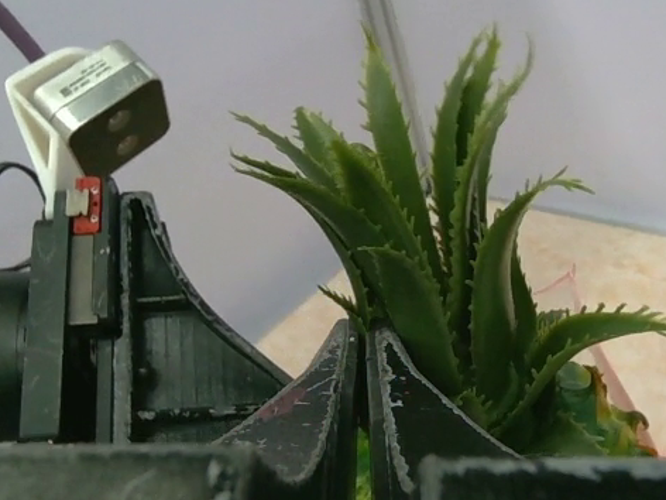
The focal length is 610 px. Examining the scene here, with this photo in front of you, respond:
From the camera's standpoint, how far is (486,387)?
0.130 m

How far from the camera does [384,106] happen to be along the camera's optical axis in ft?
0.439

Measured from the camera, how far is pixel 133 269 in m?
0.208

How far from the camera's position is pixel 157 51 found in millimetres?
655

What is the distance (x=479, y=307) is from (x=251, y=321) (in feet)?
2.301

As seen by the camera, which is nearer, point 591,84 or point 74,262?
point 74,262

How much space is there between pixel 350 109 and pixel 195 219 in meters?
0.272

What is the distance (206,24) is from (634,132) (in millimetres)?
492

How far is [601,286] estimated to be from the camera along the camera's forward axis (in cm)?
64.5

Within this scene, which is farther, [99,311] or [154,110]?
[154,110]

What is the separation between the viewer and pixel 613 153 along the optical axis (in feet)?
2.289

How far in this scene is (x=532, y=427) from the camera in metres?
0.132

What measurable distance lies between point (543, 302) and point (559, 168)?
21.1 centimetres

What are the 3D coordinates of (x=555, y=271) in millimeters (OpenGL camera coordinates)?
(257, -25, -686)

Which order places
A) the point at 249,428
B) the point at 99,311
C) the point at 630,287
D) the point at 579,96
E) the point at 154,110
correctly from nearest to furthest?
the point at 249,428 → the point at 99,311 → the point at 154,110 → the point at 630,287 → the point at 579,96

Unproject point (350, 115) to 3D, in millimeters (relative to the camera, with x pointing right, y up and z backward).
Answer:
(26, 187, -848)

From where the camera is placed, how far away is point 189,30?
2.205 feet

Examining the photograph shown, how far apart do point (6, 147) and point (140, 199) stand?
1.453 feet

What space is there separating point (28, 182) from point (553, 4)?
0.570 metres

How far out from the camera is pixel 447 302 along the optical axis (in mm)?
124

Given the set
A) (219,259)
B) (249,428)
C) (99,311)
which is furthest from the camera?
(219,259)

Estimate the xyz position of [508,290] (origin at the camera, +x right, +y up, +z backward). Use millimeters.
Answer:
(37, -9, -127)

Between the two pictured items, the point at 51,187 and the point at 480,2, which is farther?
the point at 480,2
